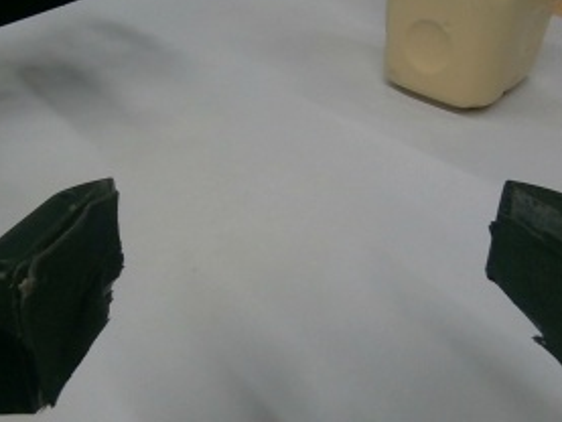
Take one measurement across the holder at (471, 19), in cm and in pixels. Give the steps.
True size ≈ 9.9 cm
Opposite edges: (386, 22), (548, 22)
Size in the image = 548 − 386 = 162 px
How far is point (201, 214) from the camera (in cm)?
24.7
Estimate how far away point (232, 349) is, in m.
0.186
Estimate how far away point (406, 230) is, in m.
0.221
